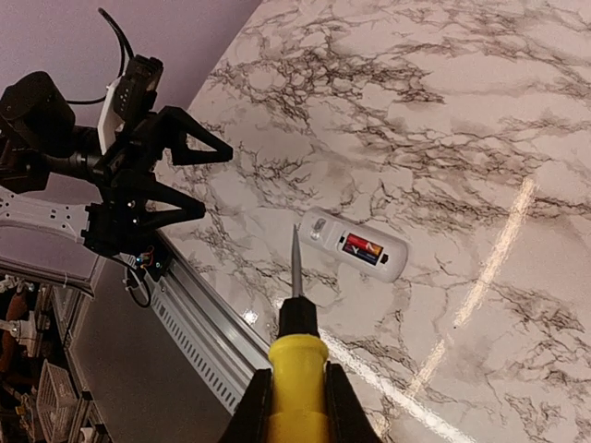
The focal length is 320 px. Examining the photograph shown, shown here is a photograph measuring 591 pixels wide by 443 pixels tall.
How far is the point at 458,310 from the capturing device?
0.28 metres

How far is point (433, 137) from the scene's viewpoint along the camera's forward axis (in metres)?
0.35

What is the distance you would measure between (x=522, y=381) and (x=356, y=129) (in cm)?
36.4

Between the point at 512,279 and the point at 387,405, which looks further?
the point at 387,405

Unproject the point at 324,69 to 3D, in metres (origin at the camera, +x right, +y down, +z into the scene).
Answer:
(0.059, -0.246, 0.483)

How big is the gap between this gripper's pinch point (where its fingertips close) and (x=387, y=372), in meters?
0.26

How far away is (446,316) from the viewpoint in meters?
0.29

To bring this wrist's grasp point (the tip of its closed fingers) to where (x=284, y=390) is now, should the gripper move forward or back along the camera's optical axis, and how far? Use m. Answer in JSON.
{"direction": "back", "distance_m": 0.018}

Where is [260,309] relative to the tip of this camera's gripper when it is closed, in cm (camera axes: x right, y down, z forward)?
(-3.9, 7.1, 32.5)

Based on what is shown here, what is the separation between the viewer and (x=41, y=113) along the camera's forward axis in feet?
0.68

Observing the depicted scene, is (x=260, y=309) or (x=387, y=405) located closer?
(x=387, y=405)

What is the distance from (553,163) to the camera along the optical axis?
25.8 centimetres

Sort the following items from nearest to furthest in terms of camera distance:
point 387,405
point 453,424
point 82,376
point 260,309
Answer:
point 453,424 < point 387,405 < point 260,309 < point 82,376

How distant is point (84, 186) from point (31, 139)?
0.52 metres

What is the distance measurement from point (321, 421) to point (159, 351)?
541mm

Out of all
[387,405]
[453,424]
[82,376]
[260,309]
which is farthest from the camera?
[82,376]

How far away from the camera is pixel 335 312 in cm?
35.9

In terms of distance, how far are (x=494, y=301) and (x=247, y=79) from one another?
0.57 m

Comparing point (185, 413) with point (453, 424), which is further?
point (185, 413)

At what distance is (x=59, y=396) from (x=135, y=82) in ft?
4.05

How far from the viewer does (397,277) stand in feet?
1.08

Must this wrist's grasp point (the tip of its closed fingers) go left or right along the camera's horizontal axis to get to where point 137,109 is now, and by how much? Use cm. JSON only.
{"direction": "left", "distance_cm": 12.8}

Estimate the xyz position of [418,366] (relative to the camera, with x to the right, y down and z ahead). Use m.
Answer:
(0.135, 0.153, 0.288)

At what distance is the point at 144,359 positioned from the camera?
0.53m

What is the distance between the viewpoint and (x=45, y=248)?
0.64 m

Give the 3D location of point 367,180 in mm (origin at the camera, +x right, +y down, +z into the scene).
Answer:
(98, -48, 385)

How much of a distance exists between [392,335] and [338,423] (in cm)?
28.2
